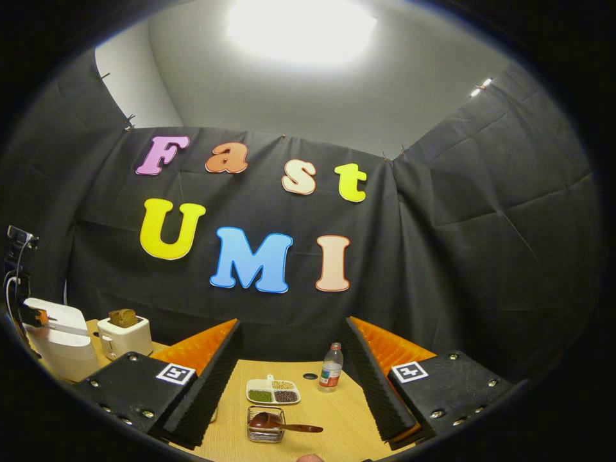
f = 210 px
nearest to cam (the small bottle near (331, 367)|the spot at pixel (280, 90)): small bottle near (331, 367)
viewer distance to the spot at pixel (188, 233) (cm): 82.6
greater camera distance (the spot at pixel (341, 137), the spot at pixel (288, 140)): spot at pixel (341, 137)
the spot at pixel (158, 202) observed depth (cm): 80.6
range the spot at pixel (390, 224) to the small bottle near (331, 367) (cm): 84.6
